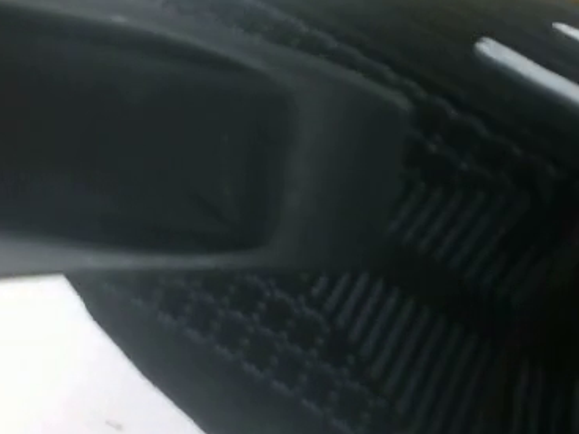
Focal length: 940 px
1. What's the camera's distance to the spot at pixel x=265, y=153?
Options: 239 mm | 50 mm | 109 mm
109 mm
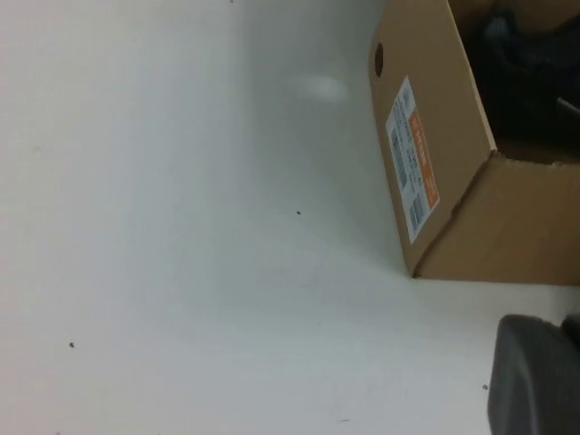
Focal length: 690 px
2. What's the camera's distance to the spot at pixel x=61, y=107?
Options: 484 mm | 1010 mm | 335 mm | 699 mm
484 mm
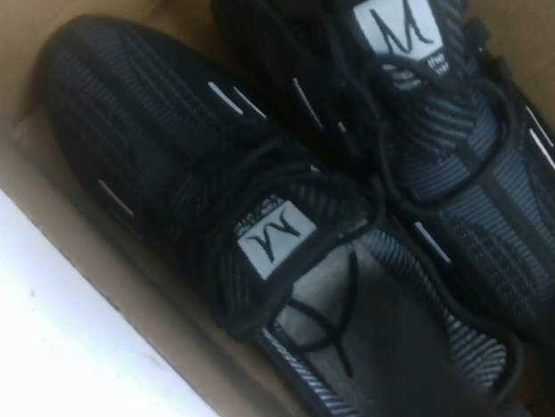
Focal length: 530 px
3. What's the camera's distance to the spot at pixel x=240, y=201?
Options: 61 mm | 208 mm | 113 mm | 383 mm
208 mm
